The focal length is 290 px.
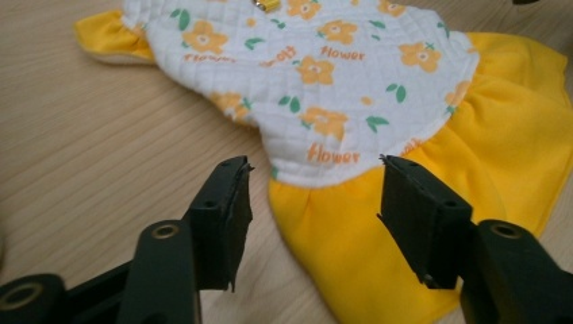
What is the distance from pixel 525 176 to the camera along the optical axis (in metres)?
0.17

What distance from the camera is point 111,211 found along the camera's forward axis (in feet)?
0.47

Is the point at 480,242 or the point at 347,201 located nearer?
the point at 480,242

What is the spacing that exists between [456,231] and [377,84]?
0.474ft

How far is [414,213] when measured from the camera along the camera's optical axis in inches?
3.17

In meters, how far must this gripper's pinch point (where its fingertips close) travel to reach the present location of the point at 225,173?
0.04

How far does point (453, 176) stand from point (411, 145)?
2.8 centimetres

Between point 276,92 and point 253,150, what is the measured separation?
39mm

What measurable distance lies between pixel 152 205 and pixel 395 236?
11.6 centimetres

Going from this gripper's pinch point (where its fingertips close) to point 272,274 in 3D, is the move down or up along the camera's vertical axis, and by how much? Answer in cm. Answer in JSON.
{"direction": "down", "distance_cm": 4.4}

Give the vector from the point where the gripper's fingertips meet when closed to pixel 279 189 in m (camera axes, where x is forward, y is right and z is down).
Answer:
(0.040, -0.014, 0.007)

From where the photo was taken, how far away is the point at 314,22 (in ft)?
0.76

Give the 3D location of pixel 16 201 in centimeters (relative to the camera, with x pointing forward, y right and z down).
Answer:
(14.5, -13.4, 2.0)

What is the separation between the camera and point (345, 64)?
8.01 inches

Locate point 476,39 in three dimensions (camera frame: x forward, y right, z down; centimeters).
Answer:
(22.5, 14.7, -9.5)

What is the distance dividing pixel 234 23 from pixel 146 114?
0.09 meters

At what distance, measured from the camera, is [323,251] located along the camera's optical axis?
0.13m

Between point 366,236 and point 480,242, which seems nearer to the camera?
point 480,242

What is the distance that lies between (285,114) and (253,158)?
0.106 ft

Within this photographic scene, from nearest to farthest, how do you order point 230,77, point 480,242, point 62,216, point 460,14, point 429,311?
point 480,242, point 429,311, point 62,216, point 230,77, point 460,14

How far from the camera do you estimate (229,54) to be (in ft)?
0.65

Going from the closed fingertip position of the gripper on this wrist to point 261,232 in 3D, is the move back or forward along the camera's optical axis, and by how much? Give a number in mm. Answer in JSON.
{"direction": "forward", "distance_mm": 30}

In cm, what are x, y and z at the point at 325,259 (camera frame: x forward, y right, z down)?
(13.2, 1.7, 4.4)

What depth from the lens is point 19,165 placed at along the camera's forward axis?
0.15 meters

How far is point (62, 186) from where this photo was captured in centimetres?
15.0

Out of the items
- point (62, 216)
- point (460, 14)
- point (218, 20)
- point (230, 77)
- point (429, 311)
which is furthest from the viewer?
point (460, 14)

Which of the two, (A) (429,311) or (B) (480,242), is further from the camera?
(A) (429,311)
